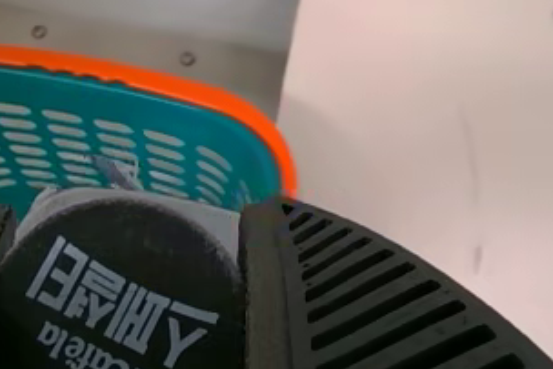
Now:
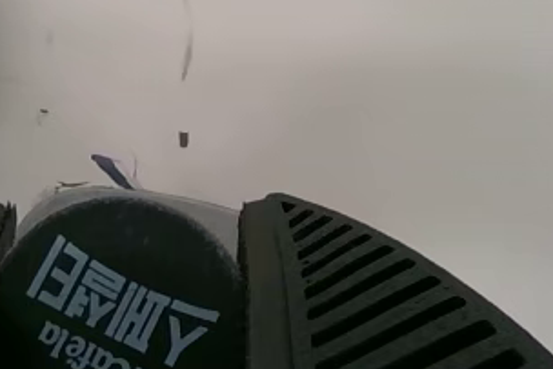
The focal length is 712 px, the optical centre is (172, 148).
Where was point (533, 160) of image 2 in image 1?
out of view
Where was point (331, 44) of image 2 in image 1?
out of view
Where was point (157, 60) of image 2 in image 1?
[454, 253]
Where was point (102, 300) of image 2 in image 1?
moved
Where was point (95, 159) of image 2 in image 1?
hidden
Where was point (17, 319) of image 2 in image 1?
on the gripper
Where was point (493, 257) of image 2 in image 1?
out of view
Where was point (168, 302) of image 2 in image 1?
moved
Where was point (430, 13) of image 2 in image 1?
out of view
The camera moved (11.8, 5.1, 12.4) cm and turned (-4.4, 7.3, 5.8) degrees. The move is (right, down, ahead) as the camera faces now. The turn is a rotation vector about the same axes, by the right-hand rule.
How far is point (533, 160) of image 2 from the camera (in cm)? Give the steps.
In image 1: out of view, so can't triangulate
Depth ≈ 29.2 cm
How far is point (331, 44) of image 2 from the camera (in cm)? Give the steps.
In image 1: out of view, so can't triangulate
Depth ≈ 30.4 cm
